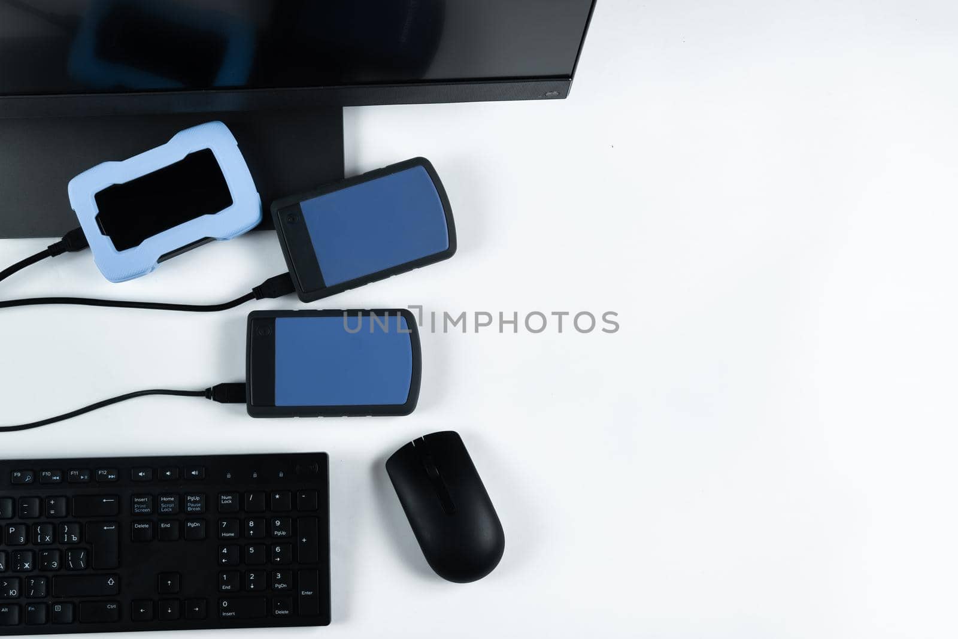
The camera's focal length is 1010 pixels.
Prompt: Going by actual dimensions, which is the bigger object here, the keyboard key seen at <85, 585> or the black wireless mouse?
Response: the black wireless mouse

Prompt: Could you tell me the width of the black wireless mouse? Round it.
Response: approx. 6 cm

